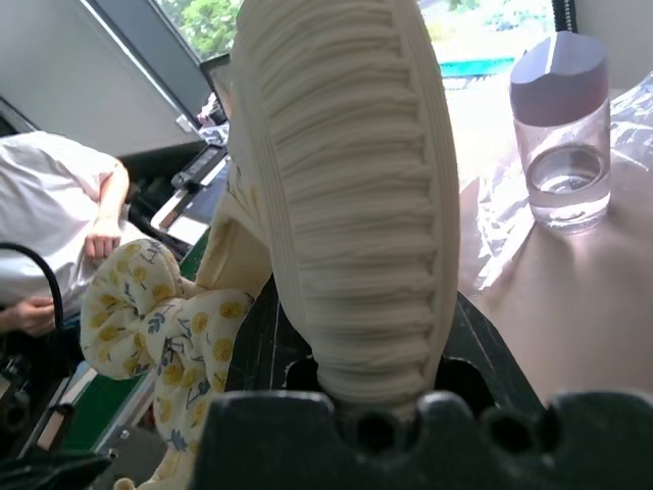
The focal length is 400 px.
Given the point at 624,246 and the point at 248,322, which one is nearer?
the point at 248,322

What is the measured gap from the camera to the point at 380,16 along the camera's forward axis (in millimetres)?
59

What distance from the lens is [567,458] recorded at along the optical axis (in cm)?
4.9

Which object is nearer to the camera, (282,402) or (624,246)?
(282,402)

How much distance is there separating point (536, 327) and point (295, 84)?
0.904 ft

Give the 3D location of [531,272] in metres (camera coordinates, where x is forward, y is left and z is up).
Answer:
(0.308, -0.159, -0.021)

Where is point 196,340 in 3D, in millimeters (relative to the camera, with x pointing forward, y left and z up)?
(107, 34, -26)

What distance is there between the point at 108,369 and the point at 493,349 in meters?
0.126

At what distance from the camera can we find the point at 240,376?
6.2 centimetres

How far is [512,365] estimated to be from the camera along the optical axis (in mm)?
64

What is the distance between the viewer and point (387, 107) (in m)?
0.059

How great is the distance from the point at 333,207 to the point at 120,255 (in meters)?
0.103

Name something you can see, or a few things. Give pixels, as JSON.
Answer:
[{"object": "seated person", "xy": [50, 230]}]

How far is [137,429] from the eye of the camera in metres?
0.384

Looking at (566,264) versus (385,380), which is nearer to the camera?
(385,380)

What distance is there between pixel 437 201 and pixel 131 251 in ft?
0.359

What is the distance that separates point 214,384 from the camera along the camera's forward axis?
98 millimetres

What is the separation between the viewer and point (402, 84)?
0.194ft
